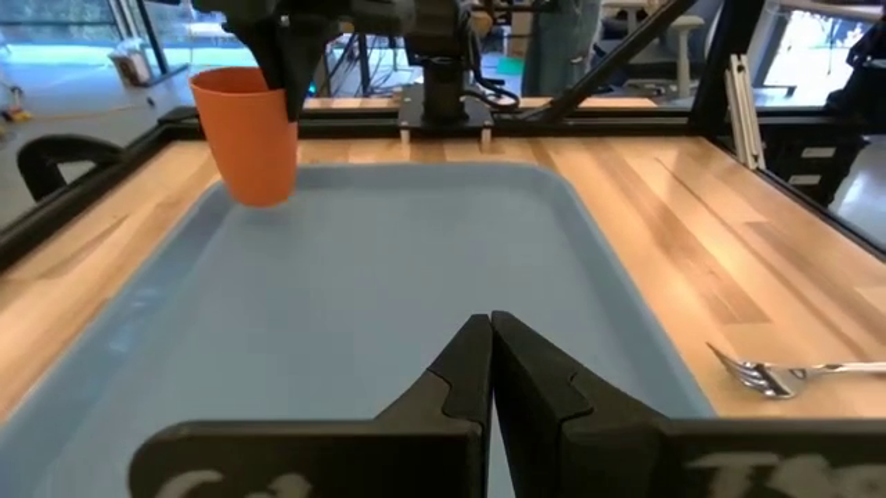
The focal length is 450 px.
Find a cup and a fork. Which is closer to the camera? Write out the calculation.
Cup: pixel (251, 132), depth: about 34.4 cm
Fork: pixel (780, 381), depth: about 27.6 cm
Comparison: 27.6 < 34.4
Answer: fork
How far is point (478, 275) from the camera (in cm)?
35.9
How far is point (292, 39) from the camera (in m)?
0.32
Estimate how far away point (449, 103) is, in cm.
58.6
